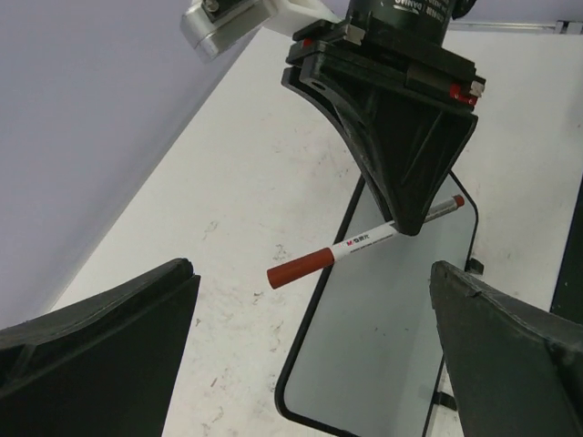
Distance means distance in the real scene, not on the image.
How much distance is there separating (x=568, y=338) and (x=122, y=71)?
0.798 m

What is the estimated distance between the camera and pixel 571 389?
0.191 ft

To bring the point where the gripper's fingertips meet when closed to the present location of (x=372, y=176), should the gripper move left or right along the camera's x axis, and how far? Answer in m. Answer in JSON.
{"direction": "right", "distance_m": 0.041}

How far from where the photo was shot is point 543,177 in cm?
49.9

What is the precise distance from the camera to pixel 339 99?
195 millimetres

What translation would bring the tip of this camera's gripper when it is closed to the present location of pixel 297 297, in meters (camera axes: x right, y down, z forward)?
(0.002, 0.089, 0.390)

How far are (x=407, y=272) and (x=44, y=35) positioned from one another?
623mm

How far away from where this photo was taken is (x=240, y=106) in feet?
2.616

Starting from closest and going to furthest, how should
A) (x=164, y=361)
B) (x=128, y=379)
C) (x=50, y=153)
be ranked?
(x=128, y=379) < (x=164, y=361) < (x=50, y=153)

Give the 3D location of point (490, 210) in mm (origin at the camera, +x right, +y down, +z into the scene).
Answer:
(265, -10, 503)

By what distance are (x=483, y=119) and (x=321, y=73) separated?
489 mm

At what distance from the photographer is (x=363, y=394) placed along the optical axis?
0.328 m

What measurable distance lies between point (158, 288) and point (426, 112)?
165 millimetres

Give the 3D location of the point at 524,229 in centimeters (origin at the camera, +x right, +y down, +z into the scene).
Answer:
(29.5, 1.4, 47.4)

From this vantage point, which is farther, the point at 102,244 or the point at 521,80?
the point at 102,244

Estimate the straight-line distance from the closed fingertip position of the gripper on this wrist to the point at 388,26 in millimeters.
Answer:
119

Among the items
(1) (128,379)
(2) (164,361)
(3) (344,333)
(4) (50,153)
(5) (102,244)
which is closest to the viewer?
(1) (128,379)

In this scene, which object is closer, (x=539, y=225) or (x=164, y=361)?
(x=164, y=361)

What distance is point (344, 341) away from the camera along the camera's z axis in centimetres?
31.5

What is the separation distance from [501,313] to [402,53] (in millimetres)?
143

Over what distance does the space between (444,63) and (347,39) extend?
56mm

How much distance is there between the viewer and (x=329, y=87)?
19.0 cm

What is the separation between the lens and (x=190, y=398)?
1.705 feet

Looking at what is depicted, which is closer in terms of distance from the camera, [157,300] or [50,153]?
[157,300]

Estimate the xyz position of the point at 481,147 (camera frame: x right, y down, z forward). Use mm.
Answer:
(279, -104, 557)

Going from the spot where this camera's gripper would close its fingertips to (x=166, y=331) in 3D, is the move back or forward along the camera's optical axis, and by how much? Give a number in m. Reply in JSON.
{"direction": "back", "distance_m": 0.023}

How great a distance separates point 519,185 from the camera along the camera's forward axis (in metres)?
0.506
